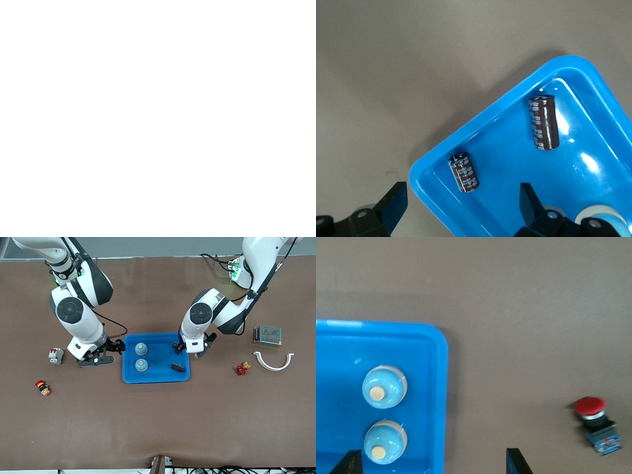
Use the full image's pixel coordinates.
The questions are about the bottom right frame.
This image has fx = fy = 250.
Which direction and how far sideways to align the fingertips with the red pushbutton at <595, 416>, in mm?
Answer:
From here, 213 mm right.
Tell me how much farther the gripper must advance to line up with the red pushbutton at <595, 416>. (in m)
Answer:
I'd say 0.166 m.
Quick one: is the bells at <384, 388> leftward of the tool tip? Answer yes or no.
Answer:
yes
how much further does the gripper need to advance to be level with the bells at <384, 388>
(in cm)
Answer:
That'd be 17.5 cm.
